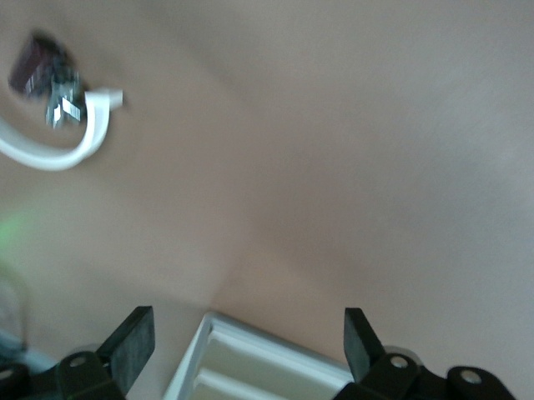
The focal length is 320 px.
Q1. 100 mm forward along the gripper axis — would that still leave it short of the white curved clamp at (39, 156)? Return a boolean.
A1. true

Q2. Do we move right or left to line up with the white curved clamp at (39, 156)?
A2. Hmm, left.

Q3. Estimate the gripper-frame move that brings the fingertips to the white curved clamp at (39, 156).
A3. Move 254 mm to the left, 98 mm up and 213 mm forward.

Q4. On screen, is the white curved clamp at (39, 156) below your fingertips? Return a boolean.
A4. False.

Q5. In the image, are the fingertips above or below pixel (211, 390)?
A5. The fingertips appear above pixel (211, 390) in the image.

